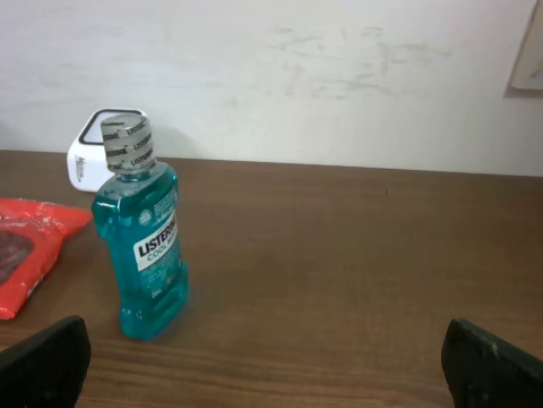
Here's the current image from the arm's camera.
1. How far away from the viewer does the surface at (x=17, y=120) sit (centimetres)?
About 62.8cm
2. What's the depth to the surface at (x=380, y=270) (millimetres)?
About 390mm
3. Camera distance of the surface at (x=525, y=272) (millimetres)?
About 397mm
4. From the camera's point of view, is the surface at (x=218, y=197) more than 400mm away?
Yes
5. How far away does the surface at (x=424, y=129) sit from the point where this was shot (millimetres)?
About 599mm
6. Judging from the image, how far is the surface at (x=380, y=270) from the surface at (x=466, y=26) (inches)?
About 15.1in
